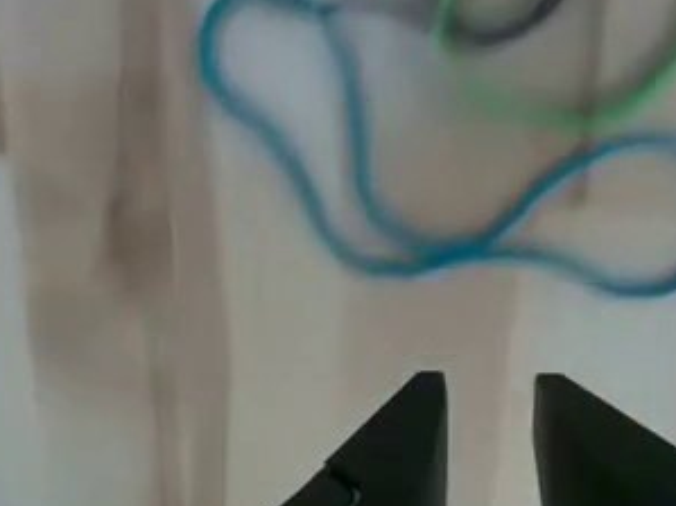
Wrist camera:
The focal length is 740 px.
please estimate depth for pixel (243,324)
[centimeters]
That's 19.7 cm.
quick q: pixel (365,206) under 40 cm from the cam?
Yes.
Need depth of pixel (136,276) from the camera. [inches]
Depth: 7.9 in.
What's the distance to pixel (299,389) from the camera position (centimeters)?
About 19.7 cm.
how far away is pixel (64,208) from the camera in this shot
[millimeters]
202 mm.
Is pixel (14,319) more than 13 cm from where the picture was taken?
Yes.
